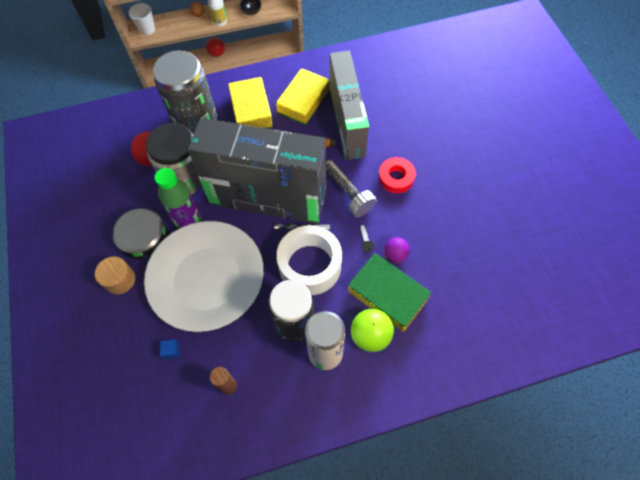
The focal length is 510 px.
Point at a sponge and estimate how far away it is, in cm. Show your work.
Location: (303, 96)
Endpoints: (288, 117), (317, 75)
Span in pixels = √((317 - 288)² + (117 - 75)²) = 51 px
Real span ≈ 10.5 cm
Depth = focal length · real span / span in pixels = 510 · 10.5 / 51 = 105.0 cm
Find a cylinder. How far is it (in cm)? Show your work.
Location: (115, 275)
Endpoints: (101, 261), (128, 289)
Span in pixels = √((128 - 101)² + (289 - 261)²) = 39 px
Real span ≈ 6.2 cm
Depth = focal length · real span / span in pixels = 510 · 6.2 / 39 = 81.1 cm
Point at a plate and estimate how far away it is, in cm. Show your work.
Location: (203, 276)
Endpoints: (145, 291), (261, 261)
Span in pixels = √((261 - 145)² + (291 - 261)²) = 120 px
Real span ≈ 19.3 cm
Depth = focal length · real span / span in pixels = 510 · 19.3 / 120 = 82.0 cm
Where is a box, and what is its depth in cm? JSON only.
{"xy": [261, 169], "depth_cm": 77.4}
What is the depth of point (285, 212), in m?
0.883
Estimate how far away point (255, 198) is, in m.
0.860
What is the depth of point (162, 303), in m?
0.820
